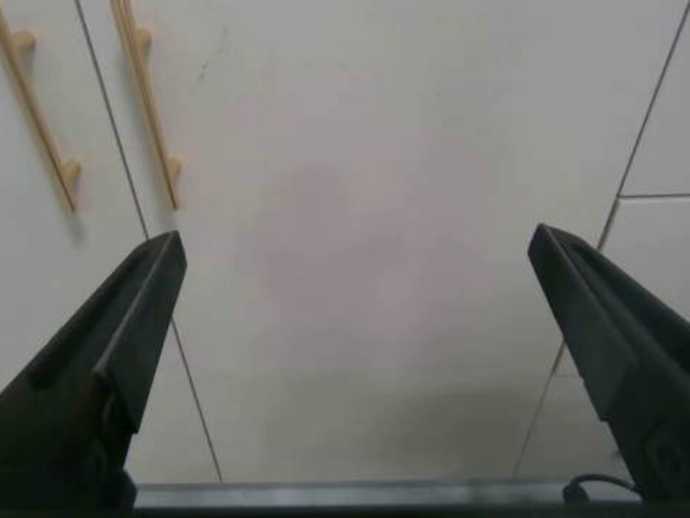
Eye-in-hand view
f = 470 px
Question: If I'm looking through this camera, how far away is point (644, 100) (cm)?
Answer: Roughly 34 centimetres from the viewpoint.

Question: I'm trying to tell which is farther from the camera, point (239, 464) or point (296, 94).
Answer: Farther: point (239, 464)

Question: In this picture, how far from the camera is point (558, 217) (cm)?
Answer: 40 centimetres.

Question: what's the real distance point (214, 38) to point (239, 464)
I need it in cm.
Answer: It's about 53 centimetres.

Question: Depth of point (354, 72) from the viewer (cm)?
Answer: 32 centimetres.

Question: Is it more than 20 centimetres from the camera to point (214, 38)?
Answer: yes

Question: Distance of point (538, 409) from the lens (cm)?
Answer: That's 56 centimetres.

